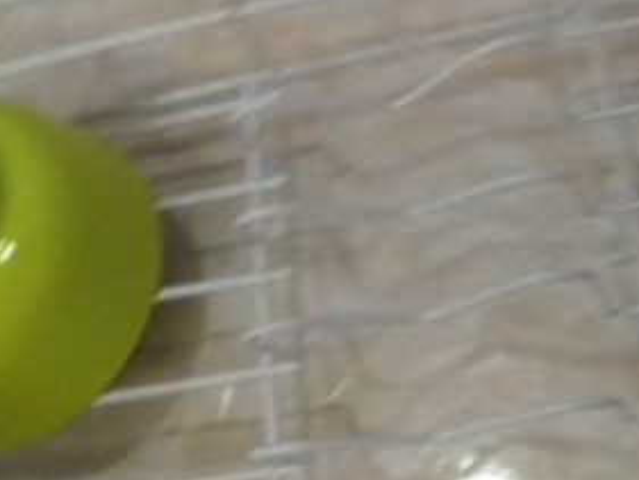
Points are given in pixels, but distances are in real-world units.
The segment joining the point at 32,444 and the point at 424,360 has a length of 13.0 cm.
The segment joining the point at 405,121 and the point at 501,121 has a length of 3.2 cm.
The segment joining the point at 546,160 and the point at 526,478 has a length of 10.1 cm.
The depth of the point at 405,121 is 37.9 cm.
